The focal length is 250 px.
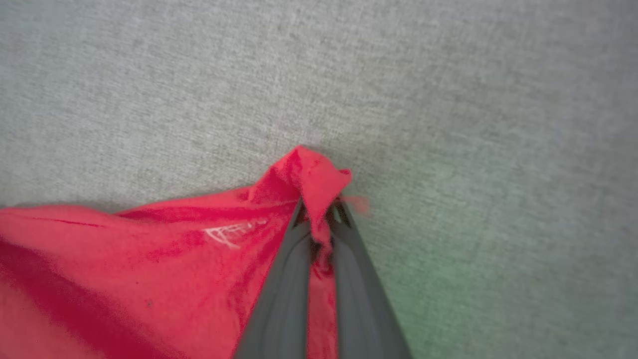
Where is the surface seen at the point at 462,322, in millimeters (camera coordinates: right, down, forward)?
(58, 59, 94)

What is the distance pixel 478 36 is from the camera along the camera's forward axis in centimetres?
8.4

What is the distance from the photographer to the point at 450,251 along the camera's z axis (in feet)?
0.299

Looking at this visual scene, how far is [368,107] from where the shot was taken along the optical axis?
0.294 ft

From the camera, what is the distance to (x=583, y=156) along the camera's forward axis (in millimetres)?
83

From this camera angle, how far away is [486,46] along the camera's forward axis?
84 mm

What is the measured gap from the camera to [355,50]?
0.291 feet

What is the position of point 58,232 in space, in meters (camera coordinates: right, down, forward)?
(-0.120, 0.027, 0.106)

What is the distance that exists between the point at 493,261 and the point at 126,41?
174mm

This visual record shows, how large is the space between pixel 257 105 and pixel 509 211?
0.337 feet

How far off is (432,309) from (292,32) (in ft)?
0.398

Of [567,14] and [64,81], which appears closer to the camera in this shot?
[567,14]

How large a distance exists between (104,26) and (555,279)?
0.699 feet

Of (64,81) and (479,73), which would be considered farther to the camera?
(64,81)

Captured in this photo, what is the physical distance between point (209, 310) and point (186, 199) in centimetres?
4.8

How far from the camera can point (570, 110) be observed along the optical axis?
3.23 inches

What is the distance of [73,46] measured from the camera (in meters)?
0.104

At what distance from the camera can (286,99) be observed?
93 millimetres

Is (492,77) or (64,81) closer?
(492,77)

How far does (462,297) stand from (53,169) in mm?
193

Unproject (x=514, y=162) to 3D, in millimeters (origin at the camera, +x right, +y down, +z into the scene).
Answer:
(71, -5, 85)
